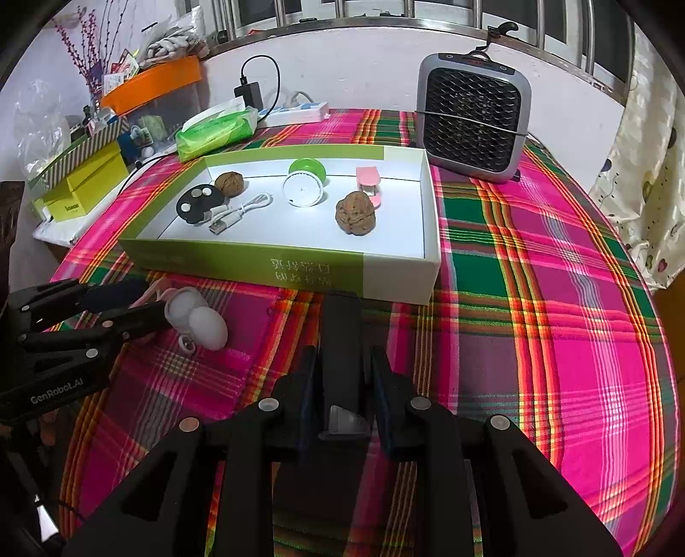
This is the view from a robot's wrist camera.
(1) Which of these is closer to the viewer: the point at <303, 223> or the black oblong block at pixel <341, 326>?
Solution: That's the black oblong block at pixel <341, 326>.
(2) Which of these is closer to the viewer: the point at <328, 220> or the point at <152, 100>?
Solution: That's the point at <328, 220>.
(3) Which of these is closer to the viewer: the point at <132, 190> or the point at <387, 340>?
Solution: That's the point at <387, 340>.
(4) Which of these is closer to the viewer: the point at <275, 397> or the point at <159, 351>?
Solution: That's the point at <275, 397>.
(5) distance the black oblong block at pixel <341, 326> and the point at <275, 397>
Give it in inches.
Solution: That's roughly 1.9 inches.
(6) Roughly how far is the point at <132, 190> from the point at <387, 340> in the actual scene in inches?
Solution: My estimate is 18.1 inches.
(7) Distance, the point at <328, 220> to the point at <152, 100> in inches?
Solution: Roughly 21.8 inches in a straight line.
